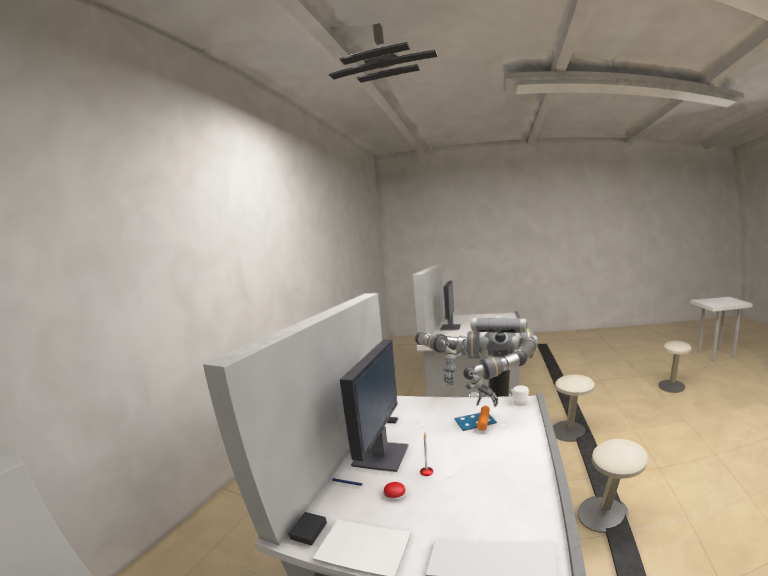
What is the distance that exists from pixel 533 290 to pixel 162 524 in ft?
20.29

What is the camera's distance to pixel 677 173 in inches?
175.65

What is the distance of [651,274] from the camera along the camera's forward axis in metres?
4.94

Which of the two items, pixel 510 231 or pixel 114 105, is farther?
pixel 510 231

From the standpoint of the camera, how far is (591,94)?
127.14 inches

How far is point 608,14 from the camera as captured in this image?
1630 mm

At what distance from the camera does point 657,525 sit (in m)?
1.19

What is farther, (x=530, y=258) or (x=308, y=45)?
(x=530, y=258)

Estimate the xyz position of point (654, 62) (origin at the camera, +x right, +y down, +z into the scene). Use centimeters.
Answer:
(286.2, -238.6, 212.2)

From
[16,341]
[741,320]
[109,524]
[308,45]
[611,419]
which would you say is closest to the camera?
[16,341]

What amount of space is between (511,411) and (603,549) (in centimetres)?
109.3

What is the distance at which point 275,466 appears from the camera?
0.96 m

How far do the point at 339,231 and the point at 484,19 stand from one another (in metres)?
3.31

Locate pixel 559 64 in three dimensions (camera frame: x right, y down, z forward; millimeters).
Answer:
(1711, -2179, 2435)

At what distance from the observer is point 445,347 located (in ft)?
6.36

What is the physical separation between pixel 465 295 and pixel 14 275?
618.8 centimetres

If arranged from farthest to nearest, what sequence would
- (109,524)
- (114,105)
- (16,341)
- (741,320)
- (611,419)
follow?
(741,320) > (611,419) > (114,105) > (109,524) > (16,341)

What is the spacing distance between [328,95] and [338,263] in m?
2.23

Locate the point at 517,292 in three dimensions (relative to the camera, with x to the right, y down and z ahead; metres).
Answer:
(2.455, 0.083, 5.820)

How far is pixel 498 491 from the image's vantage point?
3.618 ft

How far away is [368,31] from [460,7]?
786 mm

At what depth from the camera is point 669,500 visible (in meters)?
1.33

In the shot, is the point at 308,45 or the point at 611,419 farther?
the point at 611,419
